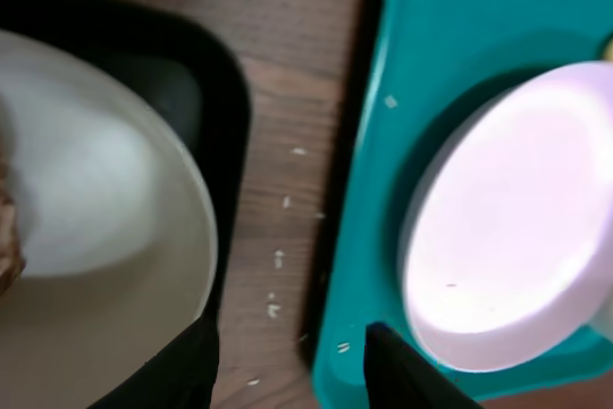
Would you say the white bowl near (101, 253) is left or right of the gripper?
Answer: left
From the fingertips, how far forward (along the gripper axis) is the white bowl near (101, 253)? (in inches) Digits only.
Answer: 2.2
